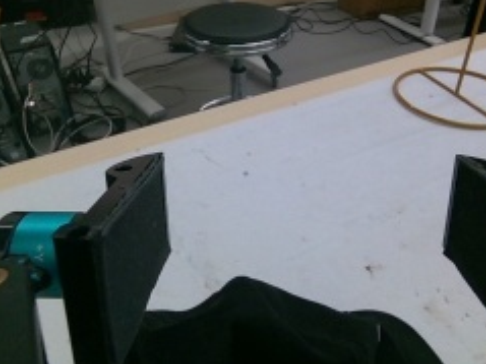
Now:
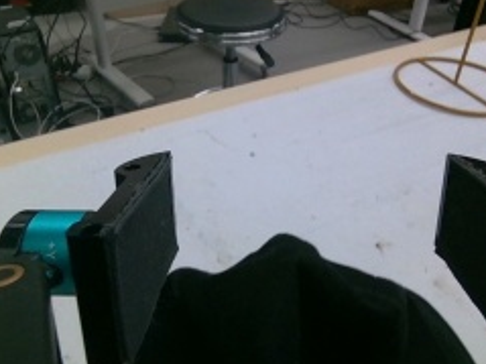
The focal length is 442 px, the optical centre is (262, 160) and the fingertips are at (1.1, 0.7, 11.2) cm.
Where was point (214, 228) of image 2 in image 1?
[203, 251]
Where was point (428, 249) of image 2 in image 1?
[420, 271]
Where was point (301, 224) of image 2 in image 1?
[291, 247]
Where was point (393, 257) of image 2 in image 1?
[383, 280]
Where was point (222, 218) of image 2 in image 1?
[212, 241]
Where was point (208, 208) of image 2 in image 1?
[199, 230]
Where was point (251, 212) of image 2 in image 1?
[241, 234]
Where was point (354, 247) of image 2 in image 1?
[344, 270]
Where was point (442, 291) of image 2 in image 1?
[432, 317]
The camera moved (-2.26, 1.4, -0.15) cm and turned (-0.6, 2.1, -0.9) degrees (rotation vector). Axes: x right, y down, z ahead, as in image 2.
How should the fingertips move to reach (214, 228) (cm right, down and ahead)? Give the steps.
In image 1: (203, 251)
Lens distortion: small
Without the rotation = (203, 251) rotated by (0.6, -2.1, 0.9) degrees = (185, 246)
Parallax in x = 185 − 214 = -29 px
Pixels from centre = 185 − 262 = -77 px
Depth = (focal length × move right − pixels from centre × move ahead) / parallax = (442 × (-2.26) − (-77) × (-0.15)) / (-29) = (-998.92 − 11.55) / (-29) = -1010.47 / (-29) = 34.8 cm
Right of the camera = (x − centre x) × depth / focal length = (214 − 262) × 34.8 / 442 = -3.8 cm
Down from the camera = (y − centre y) × depth / focal length = (228 − 160) × 34.8 / 442 = 5.4 cm
From the fingertips = (right, down, depth) − fingertips = (-3.8, 5.4, 34.8) − (1.1, 0.7, 11.2) = (-4.9, 4.7, 23.6) cm
Between the fingers? no
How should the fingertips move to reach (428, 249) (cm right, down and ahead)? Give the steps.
In image 1: (420, 271)
Lens distortion: small
Without the rotation = (420, 271) rotated by (0.6, -2.1, 0.9) degrees = (400, 267)
Parallax in x = 400 − 428 = -28 px
Pixels from centre = 400 − 262 = 138 px
Depth = (focal length × move right − pixels from centre × move ahead) / parallax = (442 × (-2.26) − 138 × (-0.15)) / (-28) = (-998.92 − (-20.7)) / (-28) = -978.22 / (-28) = 34.9 cm
Right of the camera = (x − centre x) × depth / focal length = (428 − 262) × 34.9 / 442 = 13.1 cm
Down from the camera = (y − centre y) × depth / focal length = (249 − 160) × 34.9 / 442 = 7.0 cm
From the fingertips = (right, down, depth) − fingertips = (13.1, 7.0, 34.9) − (1.1, 0.7, 11.2) = (12.0, 6.3, 23.7) cm
Between the fingers? no
